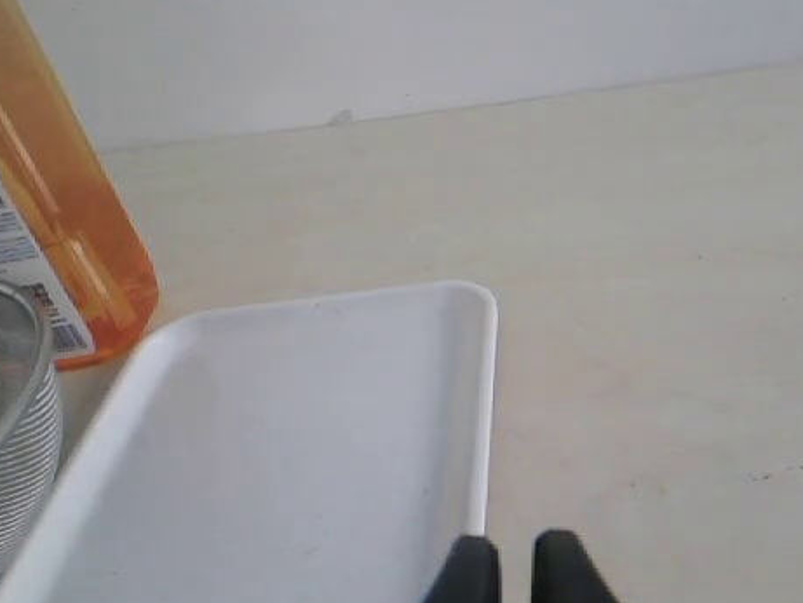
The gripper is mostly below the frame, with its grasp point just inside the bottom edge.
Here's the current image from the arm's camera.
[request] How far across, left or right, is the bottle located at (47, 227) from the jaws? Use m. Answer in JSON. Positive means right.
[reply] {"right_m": -0.223}
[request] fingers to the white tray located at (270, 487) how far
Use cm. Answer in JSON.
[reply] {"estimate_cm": 28.4}
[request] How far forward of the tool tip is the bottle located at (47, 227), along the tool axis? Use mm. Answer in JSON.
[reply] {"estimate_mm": 320}
